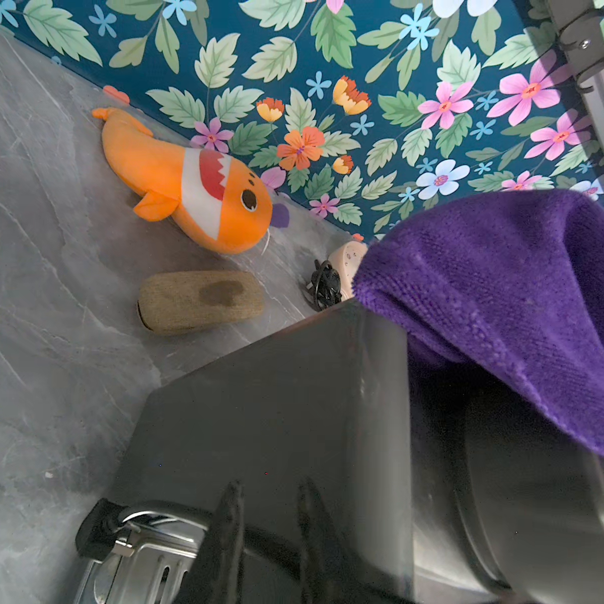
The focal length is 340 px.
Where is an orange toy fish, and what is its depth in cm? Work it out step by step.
Position in the image: (194, 185)
Opposite edges: (105, 153), (270, 224)
Apparent size = sqrt((270 - 105)**2 + (224 - 153)**2) = 180 px
True size ~ 19.1 cm
Distance = focal length * true size / apparent size = 340 * 19.1 / 180 = 36.1 cm
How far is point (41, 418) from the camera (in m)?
0.276
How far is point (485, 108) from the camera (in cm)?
49.1
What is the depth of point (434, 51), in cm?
41.9
